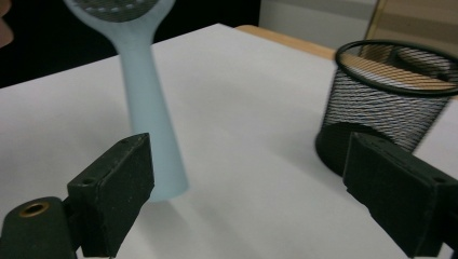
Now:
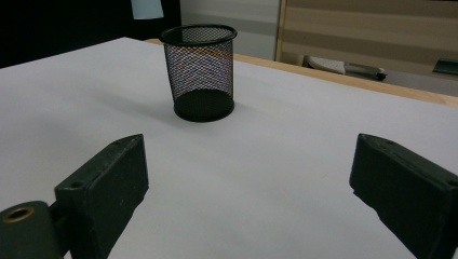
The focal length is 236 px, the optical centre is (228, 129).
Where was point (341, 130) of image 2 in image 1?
out of view
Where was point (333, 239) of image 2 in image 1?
out of view
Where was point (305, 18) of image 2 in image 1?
[416, 0]
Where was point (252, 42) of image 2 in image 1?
[337, 26]
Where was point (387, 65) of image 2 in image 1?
out of view
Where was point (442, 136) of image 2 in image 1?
out of view
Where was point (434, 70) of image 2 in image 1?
out of view
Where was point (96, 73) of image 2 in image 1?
[199, 76]
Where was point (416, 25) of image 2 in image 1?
out of view
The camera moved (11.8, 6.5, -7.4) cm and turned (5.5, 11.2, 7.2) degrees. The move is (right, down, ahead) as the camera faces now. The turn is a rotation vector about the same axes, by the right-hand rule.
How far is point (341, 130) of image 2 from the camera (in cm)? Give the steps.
Same point in image 1: out of view, so can't triangulate
Estimated depth ≈ 27.8 cm
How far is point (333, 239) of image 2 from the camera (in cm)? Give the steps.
Same point in image 1: out of view, so can't triangulate
Estimated depth ≈ 16.9 cm
